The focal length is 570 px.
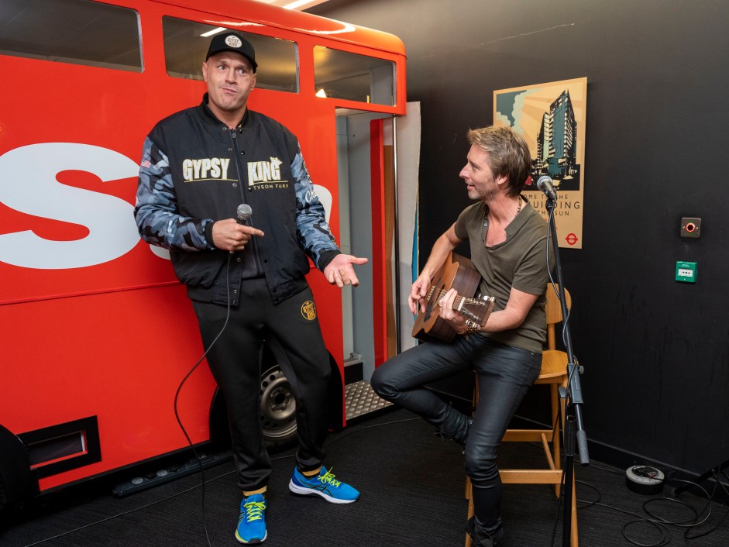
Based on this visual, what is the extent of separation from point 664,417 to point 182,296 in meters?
2.18

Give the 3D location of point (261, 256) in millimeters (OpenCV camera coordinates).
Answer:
(-386, -63, 2139)

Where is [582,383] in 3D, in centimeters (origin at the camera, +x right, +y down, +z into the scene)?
(106, 53, 278)

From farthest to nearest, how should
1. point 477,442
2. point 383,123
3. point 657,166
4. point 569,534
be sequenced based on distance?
point 383,123
point 657,166
point 477,442
point 569,534

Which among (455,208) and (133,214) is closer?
(133,214)

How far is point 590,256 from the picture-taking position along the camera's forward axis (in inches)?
105

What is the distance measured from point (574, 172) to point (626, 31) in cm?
62

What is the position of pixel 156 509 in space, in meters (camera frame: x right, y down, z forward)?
(-0.87, 0.99, 2.40)

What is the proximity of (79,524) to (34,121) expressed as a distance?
1.57 m

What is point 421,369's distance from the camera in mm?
2209

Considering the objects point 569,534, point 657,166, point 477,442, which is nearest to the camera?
point 569,534

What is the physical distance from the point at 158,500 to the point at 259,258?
1194 mm

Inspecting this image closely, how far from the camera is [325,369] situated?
231cm

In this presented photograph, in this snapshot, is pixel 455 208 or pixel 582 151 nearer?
pixel 582 151

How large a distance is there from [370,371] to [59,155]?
7.21ft

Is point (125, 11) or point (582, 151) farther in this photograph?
point (582, 151)

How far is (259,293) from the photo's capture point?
2139 millimetres

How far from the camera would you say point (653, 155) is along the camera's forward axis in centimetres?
242

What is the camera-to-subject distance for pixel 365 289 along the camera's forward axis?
3.56 m

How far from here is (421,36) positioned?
3.35 metres

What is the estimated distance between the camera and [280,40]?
2.55 m

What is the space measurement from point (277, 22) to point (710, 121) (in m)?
1.83

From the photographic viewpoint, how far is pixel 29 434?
212cm
